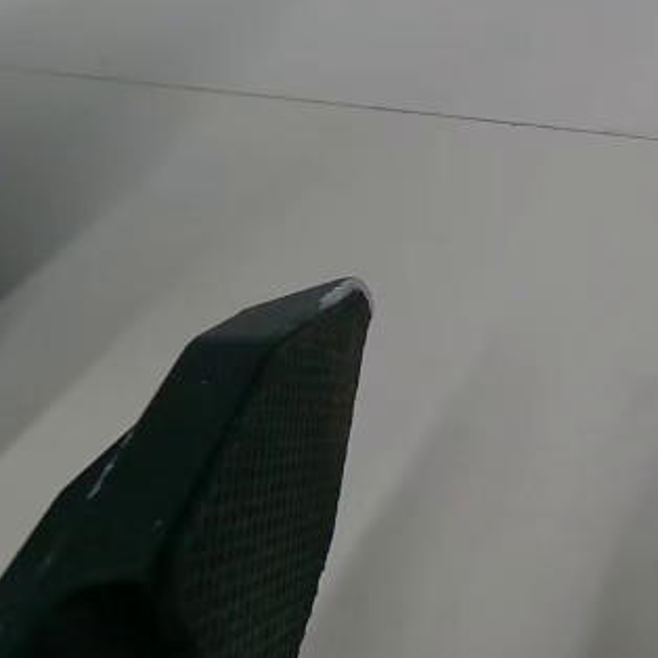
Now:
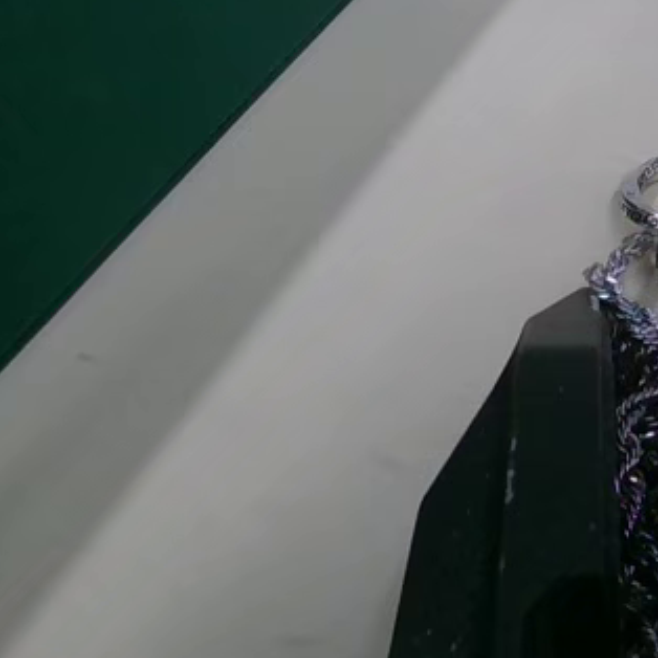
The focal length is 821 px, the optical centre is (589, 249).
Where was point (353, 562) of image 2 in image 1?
out of view
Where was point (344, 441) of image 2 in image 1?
out of view
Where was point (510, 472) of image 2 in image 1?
on the gripper
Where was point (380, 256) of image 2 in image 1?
out of view
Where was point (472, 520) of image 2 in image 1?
on the gripper
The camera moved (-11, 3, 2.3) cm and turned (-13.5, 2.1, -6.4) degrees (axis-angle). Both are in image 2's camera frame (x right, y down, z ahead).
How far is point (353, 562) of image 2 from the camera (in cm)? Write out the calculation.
In image 1: out of view, so can't triangulate
Depth by eye ~ 8.9 cm
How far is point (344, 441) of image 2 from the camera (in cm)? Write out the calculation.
In image 1: out of view, so can't triangulate
Depth by eye ~ 9.8 cm
